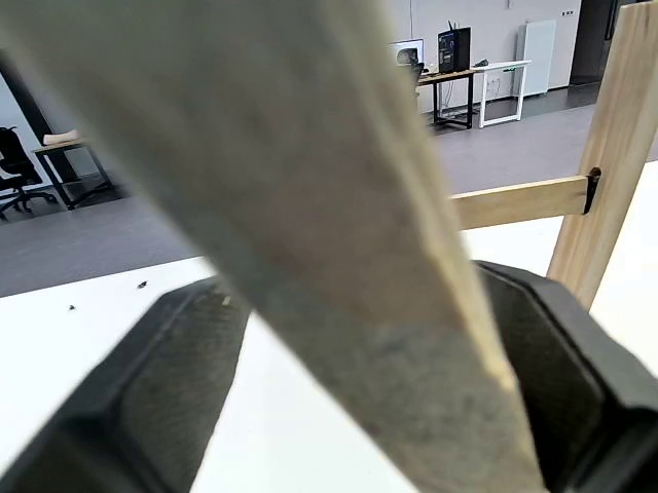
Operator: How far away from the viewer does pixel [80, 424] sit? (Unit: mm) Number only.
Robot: 44
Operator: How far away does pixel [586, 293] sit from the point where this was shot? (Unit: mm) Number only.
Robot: 212
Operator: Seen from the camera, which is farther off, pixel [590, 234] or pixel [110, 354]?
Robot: pixel [590, 234]
